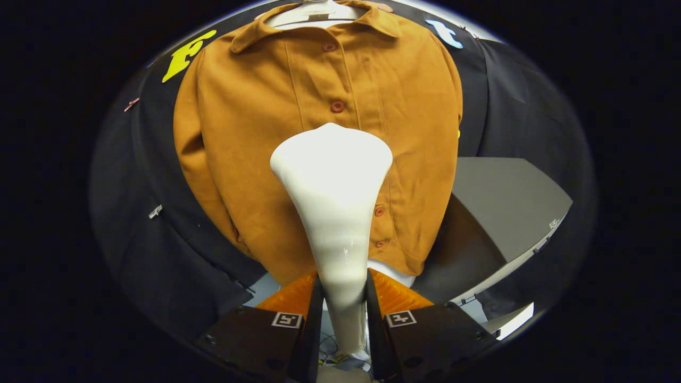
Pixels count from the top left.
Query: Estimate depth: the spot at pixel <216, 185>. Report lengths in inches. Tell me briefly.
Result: Roughly 7.6 in.
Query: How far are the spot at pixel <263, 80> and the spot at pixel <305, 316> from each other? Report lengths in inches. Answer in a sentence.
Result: They're about 9.8 in apart.
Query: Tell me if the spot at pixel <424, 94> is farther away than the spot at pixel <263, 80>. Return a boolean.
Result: true
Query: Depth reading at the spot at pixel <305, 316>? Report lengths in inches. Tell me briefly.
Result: About 2.9 in from the camera.
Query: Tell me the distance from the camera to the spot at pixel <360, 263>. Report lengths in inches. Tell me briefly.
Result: Around 4.7 in.
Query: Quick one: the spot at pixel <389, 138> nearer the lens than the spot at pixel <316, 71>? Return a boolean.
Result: false
